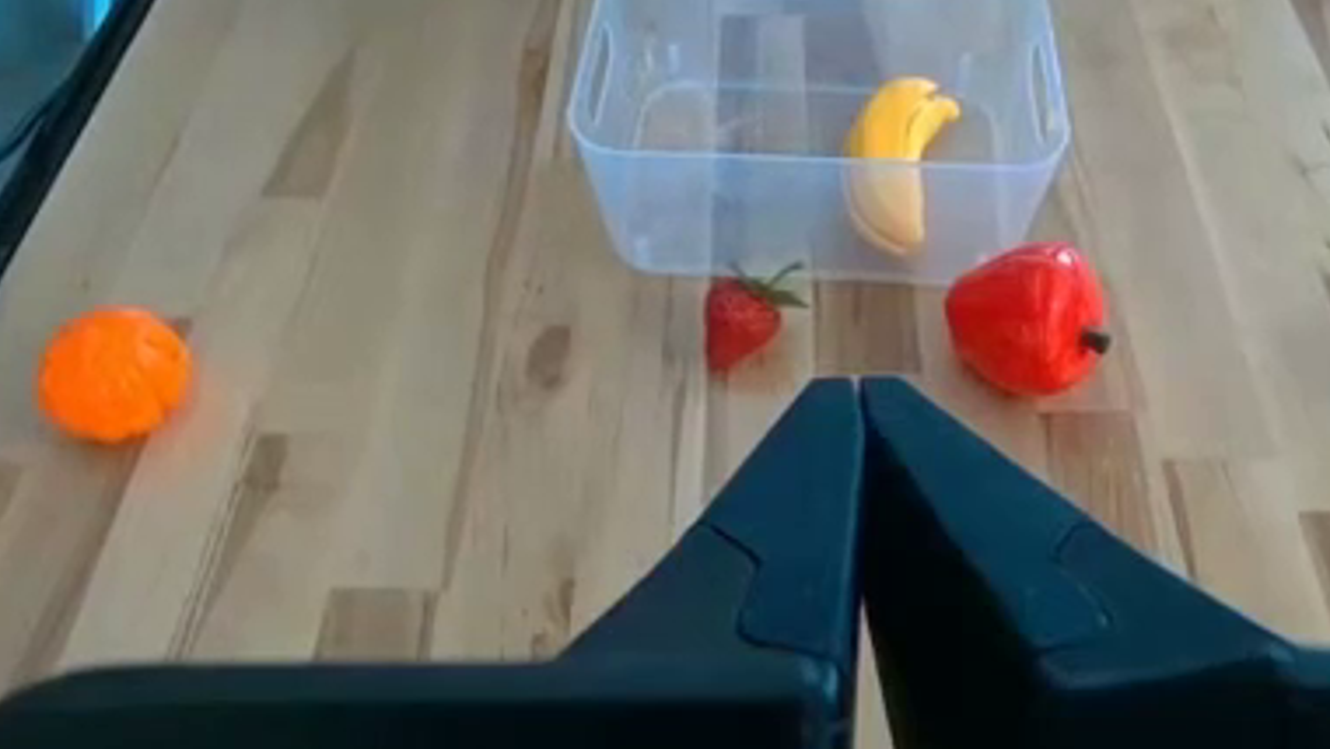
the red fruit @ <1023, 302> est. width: 6.1 centimetres
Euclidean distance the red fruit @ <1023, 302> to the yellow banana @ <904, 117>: 10.4 centimetres
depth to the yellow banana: 49.5 centimetres
